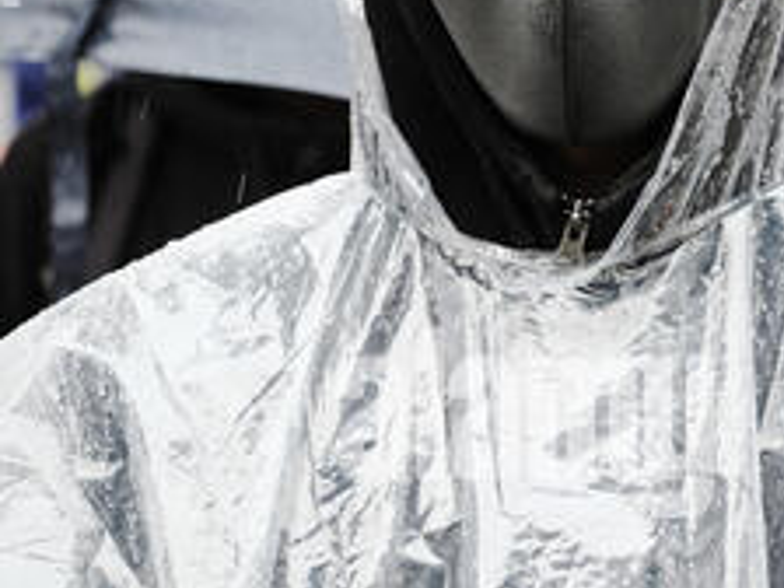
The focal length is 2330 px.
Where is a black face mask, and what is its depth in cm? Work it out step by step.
Pixel: (579, 26)
Edges: (435, 8), (705, 40)
Size in pixels = √((705 − 435)² + (40 − 8)²) = 272 px
True size ≈ 10.4 cm
Depth = focal length × true size / size in pixels = 2330 × 10.4 / 272 = 89.1 cm
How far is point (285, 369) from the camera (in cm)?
89.8
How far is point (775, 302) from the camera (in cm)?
90.8
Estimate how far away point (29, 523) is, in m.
0.878
